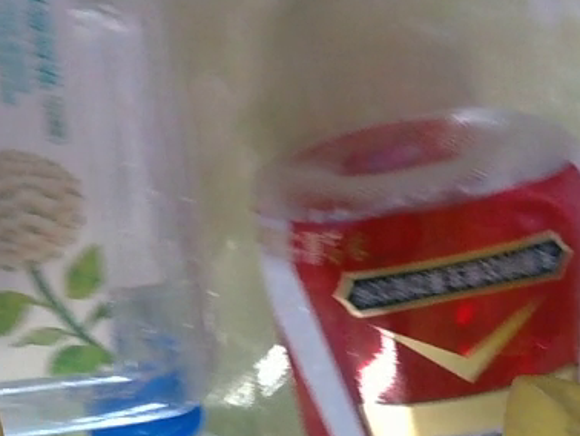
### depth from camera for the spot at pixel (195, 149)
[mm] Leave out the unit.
164

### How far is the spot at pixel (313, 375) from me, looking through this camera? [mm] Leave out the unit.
119

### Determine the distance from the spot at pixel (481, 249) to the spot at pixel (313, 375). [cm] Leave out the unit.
4.0

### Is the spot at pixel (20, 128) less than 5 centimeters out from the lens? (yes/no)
No.

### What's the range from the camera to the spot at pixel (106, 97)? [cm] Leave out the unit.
10.6

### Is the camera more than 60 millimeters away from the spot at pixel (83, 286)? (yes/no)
Yes.

